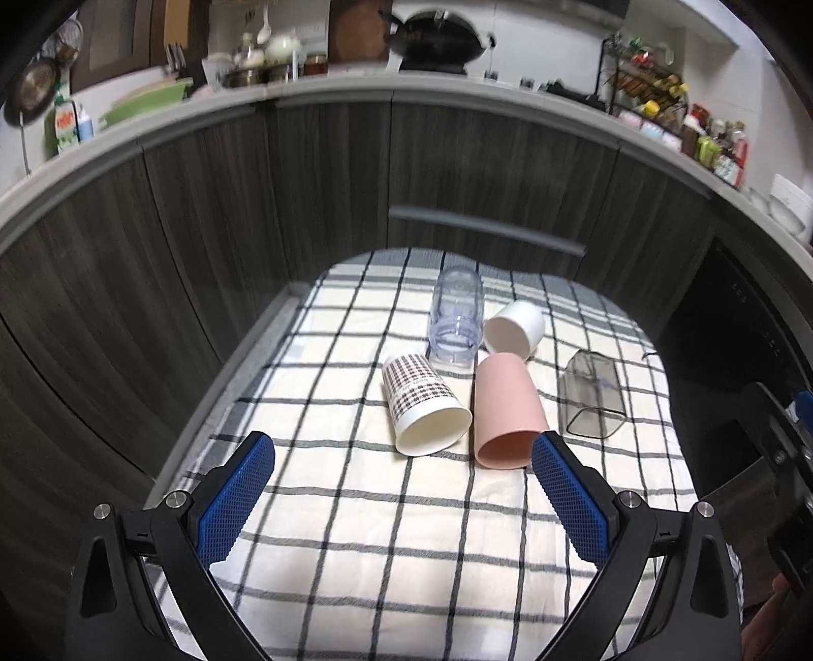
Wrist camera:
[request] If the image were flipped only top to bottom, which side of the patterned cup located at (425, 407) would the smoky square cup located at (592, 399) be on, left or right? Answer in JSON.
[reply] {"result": "right"}
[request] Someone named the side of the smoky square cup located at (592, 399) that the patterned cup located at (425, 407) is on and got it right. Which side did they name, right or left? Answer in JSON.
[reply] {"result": "left"}
